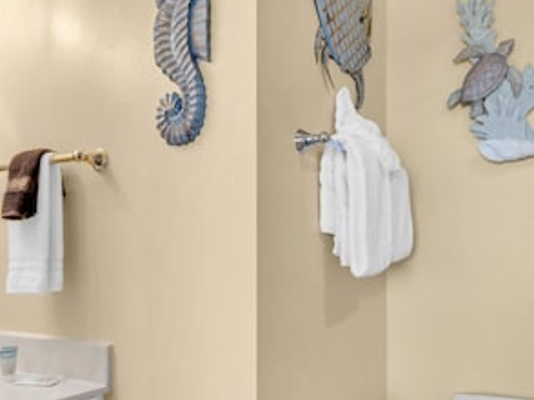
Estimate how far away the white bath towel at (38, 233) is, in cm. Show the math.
Endpoints: (44, 155), (42, 294)
True size ≈ 37.1 cm
Size in pixels = √((44 − 42)² + (294 − 155)²) = 139 px
Focal length ≈ 490 px
Depth = focal length × true size ÷ size in pixels = 490 × 37.1 ÷ 139 = 130.8 cm
